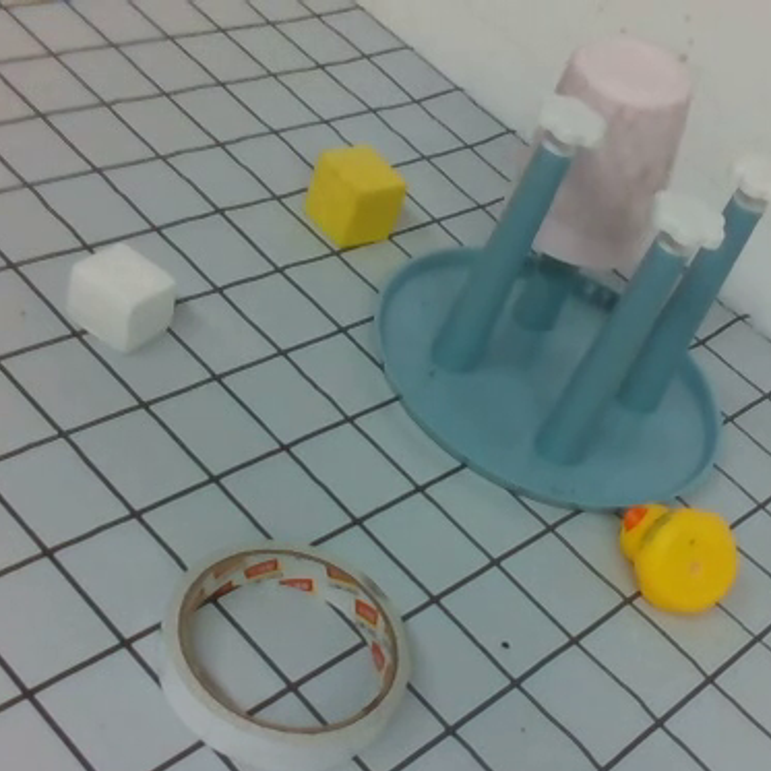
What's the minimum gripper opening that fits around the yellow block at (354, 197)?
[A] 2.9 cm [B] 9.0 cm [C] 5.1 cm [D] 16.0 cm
C
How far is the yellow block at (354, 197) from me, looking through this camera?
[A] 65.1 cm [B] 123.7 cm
A
